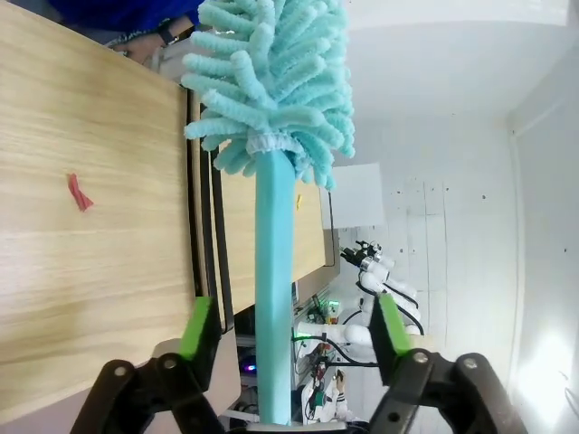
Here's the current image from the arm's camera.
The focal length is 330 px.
the teal duster at (x=274, y=253) distance from lens ... 0.12 m
nearer item, the shelves at (x=91, y=227) vs the surface at (x=465, y=240) ... The shelves at (x=91, y=227)
real distance the teal duster at (x=274, y=253) to the shelves at (x=91, y=227) ... 0.11 m
farther object (the surface at (x=393, y=52) | the surface at (x=383, y=141)) ... The surface at (x=383, y=141)
